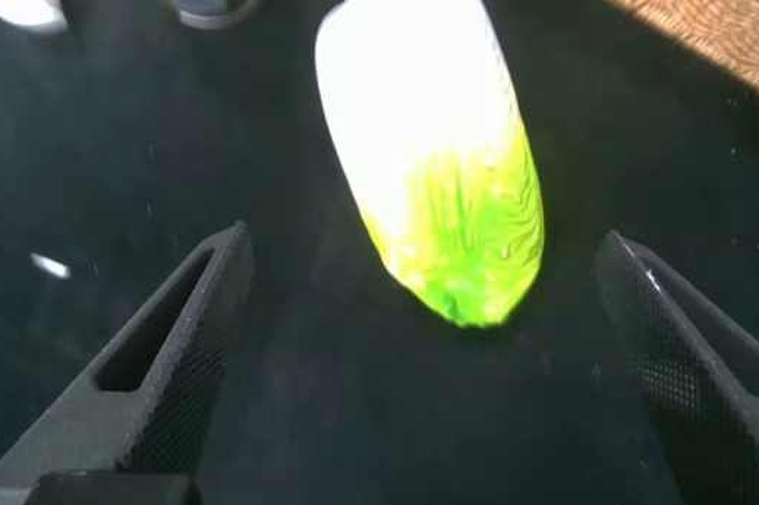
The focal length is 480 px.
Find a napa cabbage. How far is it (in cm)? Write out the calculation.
Position in the image: (435, 161)
Edges: (349, 183), (525, 133)
Span in the image = √((525 - 349)² + (183 - 133)²) = 183 px
Physical span ≈ 8.0 cm
Depth = focal length × physical span / span in the image = 480 × 8.0 / 183 = 21.0 cm
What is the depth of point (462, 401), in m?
0.283
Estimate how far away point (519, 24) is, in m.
0.245
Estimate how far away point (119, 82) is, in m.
0.249
